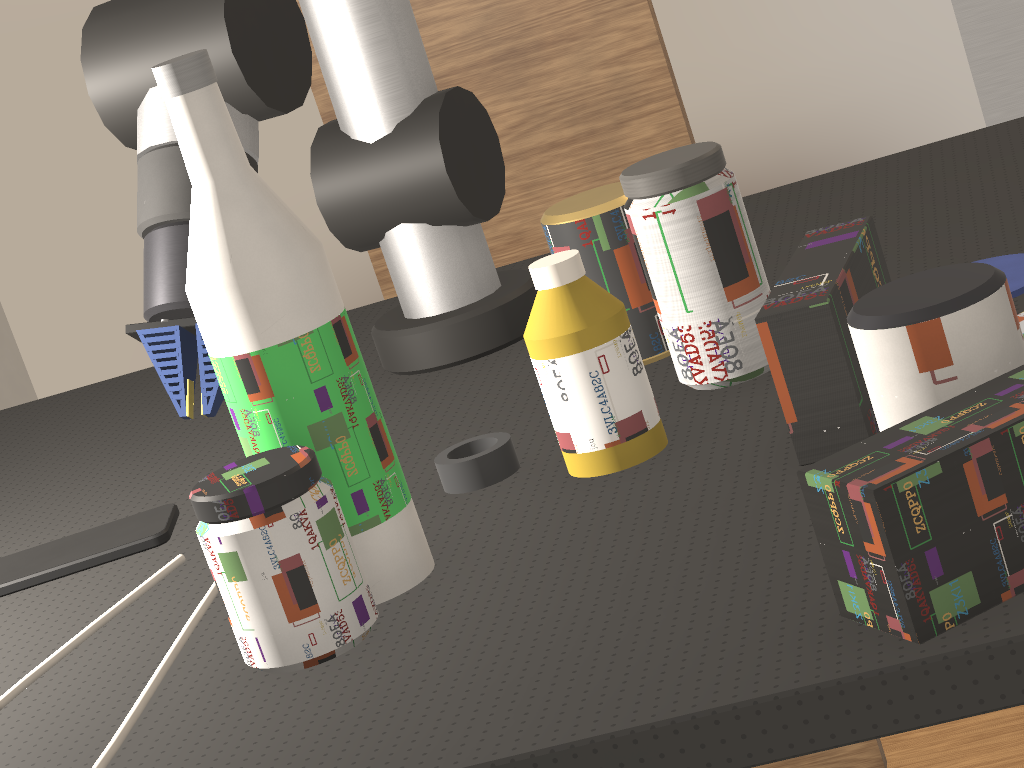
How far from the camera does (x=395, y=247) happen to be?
69.47 inches

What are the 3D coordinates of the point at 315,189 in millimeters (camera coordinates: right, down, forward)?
(-142, -141, 1759)

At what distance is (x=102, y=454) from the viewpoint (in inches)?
72.85

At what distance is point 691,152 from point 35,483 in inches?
24.90

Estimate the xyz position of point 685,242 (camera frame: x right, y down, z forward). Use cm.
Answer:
(10.3, -8.4, 144.1)

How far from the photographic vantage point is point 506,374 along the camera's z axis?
5.511 feet

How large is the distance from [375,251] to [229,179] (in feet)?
5.239

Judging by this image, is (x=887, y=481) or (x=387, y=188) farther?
(x=387, y=188)

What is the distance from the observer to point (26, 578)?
1.542 m

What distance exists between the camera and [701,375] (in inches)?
57.79

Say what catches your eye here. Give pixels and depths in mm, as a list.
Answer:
- bottle (590,371): 1361 mm

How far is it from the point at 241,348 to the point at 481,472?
8.83 inches

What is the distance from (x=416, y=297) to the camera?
1.772 meters

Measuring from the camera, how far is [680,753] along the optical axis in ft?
3.335

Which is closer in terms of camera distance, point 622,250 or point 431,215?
point 622,250

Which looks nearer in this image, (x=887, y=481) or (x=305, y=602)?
(x=887, y=481)

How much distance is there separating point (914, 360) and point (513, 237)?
1.756 m

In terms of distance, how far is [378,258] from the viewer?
2.849 meters
